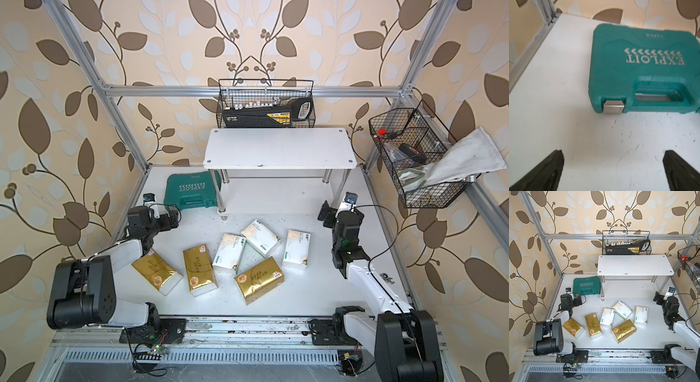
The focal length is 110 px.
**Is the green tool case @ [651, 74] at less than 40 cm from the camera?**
Yep.

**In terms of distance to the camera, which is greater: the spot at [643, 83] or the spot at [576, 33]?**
The more distant is the spot at [576, 33].

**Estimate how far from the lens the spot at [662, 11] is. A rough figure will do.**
32 cm, roughly.

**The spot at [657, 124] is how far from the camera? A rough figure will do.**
The camera is 20 cm from the spot at [657, 124].

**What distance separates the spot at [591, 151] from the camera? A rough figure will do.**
17 cm, roughly.

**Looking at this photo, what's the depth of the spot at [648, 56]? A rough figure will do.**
Around 20 cm.

